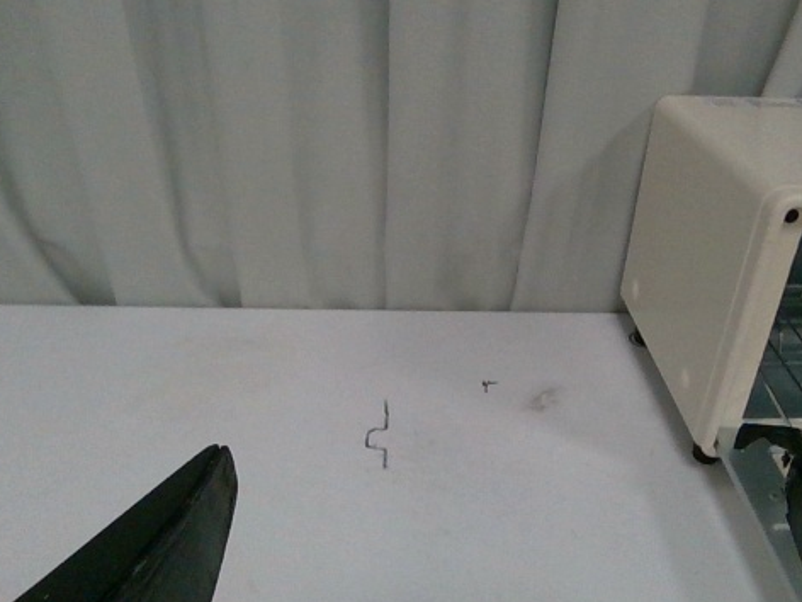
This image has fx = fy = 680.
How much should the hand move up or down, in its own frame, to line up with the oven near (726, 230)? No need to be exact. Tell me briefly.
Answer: Move 9 cm down.
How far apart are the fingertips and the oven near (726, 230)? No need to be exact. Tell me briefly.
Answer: I estimate 34 cm.
